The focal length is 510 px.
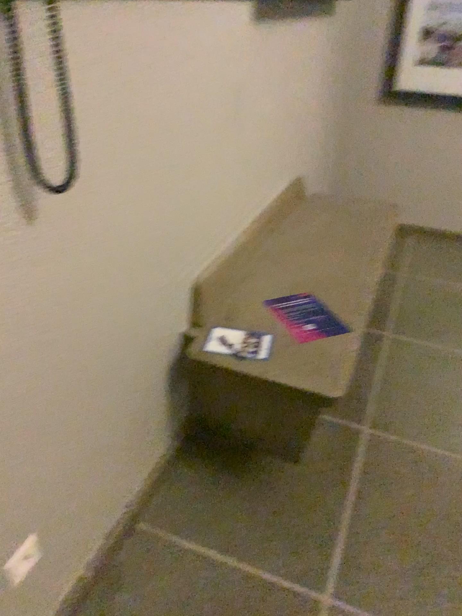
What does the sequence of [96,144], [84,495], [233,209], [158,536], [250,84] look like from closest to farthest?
1. [96,144]
2. [84,495]
3. [158,536]
4. [250,84]
5. [233,209]

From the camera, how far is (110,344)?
1.26m

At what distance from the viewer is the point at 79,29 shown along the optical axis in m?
0.91

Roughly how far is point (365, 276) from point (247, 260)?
0.47 meters

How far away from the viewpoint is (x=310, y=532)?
1552 millimetres

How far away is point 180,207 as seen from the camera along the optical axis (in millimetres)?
1455

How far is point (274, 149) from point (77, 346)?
142 cm

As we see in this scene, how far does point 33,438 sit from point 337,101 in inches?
115

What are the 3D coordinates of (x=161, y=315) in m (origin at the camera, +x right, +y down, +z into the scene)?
(-0.20, 0.04, 1.50)

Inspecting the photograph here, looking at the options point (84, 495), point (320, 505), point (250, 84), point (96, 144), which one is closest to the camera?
point (96, 144)

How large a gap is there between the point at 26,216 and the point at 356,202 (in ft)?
7.15

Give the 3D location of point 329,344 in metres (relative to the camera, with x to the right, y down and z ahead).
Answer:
(0.31, 0.13, 1.61)

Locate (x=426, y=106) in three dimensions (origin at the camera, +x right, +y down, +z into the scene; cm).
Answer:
(122, -122, 319)

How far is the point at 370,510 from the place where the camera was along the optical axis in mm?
1626

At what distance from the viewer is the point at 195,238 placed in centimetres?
160

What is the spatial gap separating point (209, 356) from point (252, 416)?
355 mm

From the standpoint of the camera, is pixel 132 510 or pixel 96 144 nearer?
pixel 96 144

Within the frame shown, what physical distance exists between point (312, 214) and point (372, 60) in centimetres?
131

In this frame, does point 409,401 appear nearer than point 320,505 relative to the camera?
No

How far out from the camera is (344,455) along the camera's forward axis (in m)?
1.83

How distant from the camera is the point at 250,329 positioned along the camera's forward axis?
167 centimetres

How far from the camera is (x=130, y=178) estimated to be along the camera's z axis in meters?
1.17

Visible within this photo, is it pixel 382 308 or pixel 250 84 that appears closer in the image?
pixel 250 84
